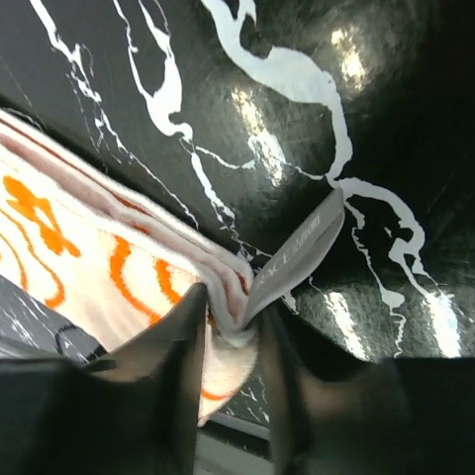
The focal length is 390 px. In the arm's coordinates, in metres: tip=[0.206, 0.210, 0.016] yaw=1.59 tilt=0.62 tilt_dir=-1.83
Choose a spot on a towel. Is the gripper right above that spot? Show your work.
Towel: at (20, 207)
Going straight down, the gripper lands at: (231, 292)
Error right in the image ≈ -0.122 m
Error up in the image ≈ -0.002 m
Image right, in the arm's axes = (cos(yaw), sin(yaw)) = (cos(1.59), sin(1.59)) = (-0.019, 1.000)
Image up, in the arm's axes = (-sin(yaw), cos(yaw)) = (-1.000, -0.019)
Move = error right × image right + error up × image up = -0.122 × (-0.019, 1.000) + (-0.002) × (-1.000, -0.019) = (0.004, -0.122) m
Target = tip + move = (0.206, 0.210) + (0.004, -0.122) = (0.210, 0.088) m
Distance to move = √(0.004² + (-0.122)²) = 0.122 m
Lined up (within 0.02 m)? 0.122 ≥ 0.02, so no
